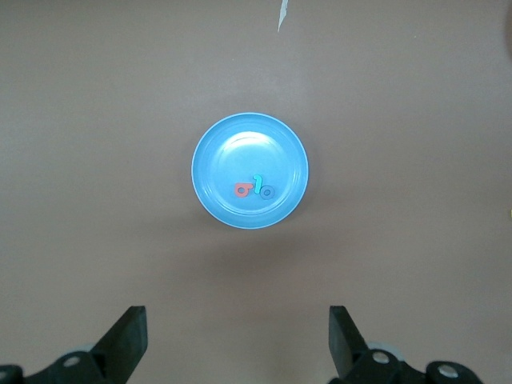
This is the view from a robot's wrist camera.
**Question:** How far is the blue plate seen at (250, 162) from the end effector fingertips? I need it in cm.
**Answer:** 39.5

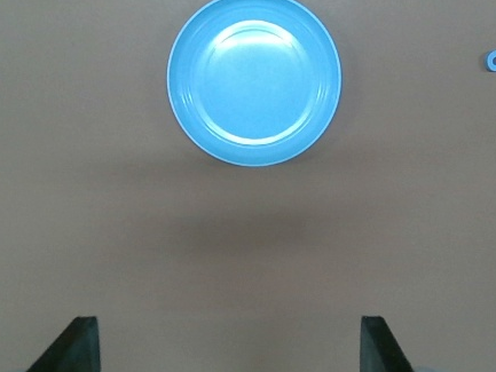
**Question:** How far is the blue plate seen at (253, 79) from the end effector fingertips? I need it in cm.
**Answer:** 38.9

